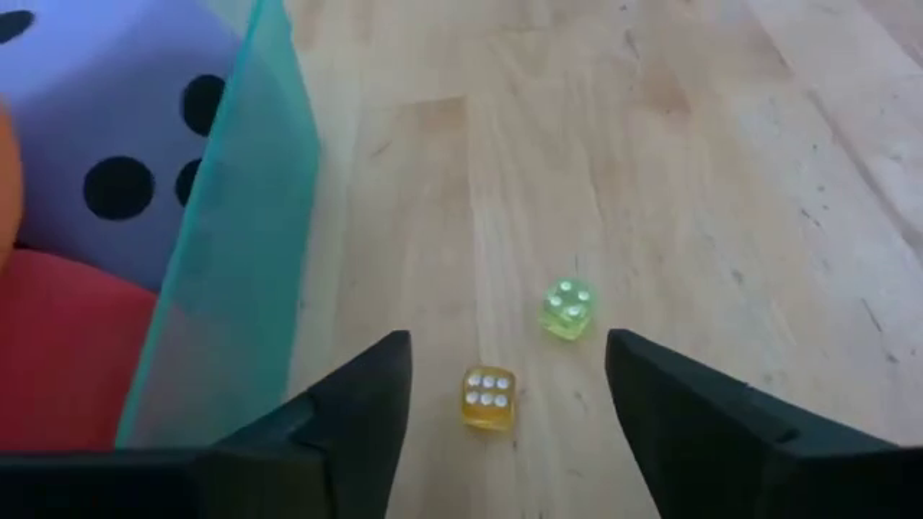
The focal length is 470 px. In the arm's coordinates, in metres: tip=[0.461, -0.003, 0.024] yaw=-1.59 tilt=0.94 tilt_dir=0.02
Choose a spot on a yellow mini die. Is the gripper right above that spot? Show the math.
Yellow mini die: pixel (491, 400)
Spot straight below the gripper: (507, 373)
Offset right in the image: about -0.004 m
Offset up in the image: about -0.007 m
Image right, in the arm's axes = (cos(yaw), sin(yaw)) = (cos(-1.59), sin(-1.59)) = (-0.019, -1.000)
Image up, in the arm's axes = (-sin(yaw), cos(yaw)) = (1.000, -0.019)
Move = offset right * image right + offset up * image up = -0.004 * (-0.019, -1.000) + (-0.007) * (1.000, -0.019) = (-0.007, 0.004) m
Goal = tip + move = (0.461, -0.003) + (-0.007, 0.004) = (0.454, 0.001) m
Distance to move = sqrt((-0.007)^2 + 0.004^2) = 0.008 m
Lined up (within 0.02 m)? 0.008 < 0.02, so yes
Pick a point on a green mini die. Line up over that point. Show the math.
Green mini die: pixel (567, 309)
Spot straight below the gripper: (507, 373)
Offset right in the image: about 0.019 m
Offset up in the image: about 0.019 m
Image right, in the arm's axes = (cos(yaw), sin(yaw)) = (cos(-1.59), sin(-1.59)) = (-0.019, -1.000)
Image up, in the arm's axes = (-sin(yaw), cos(yaw)) = (1.000, -0.019)
Move = offset right * image right + offset up * image up = 0.019 * (-0.019, -1.000) + 0.019 * (1.000, -0.019) = (0.019, -0.019) m
Goal = tip + move = (0.461, -0.003) + (0.019, -0.019) = (0.480, -0.022) m
Distance to move = sqrt(0.019^2 + (-0.019)^2) = 0.027 m
Lined up already (within 0.02 m)? 0.027 >= 0.02, so no
